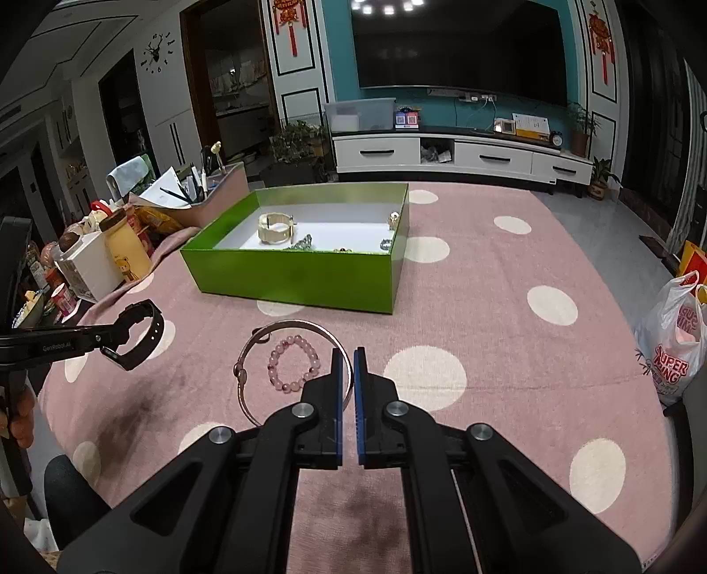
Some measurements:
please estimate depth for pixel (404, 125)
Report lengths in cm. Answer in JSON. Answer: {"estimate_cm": 163.3}
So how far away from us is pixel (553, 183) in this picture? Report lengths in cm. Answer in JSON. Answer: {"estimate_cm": 150.4}
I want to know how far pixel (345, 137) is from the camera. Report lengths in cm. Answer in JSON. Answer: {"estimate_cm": 168.0}
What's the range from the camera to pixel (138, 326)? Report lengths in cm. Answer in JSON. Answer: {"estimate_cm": 31.1}
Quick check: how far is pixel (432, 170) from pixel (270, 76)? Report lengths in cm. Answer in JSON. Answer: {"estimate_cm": 153.5}
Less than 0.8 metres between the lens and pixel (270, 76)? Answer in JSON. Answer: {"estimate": false}
